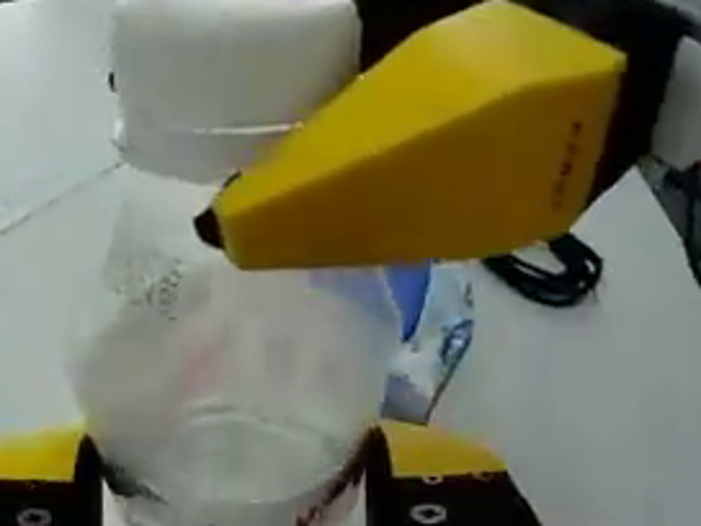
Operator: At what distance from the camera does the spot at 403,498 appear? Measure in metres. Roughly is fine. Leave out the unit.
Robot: 0.09
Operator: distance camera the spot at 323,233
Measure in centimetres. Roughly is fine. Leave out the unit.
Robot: 6
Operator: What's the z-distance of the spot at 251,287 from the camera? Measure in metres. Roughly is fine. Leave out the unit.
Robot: 0.08
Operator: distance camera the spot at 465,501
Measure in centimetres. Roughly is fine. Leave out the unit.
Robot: 9
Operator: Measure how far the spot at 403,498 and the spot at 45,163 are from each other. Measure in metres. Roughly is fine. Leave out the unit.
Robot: 0.39
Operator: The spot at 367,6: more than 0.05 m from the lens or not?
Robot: yes
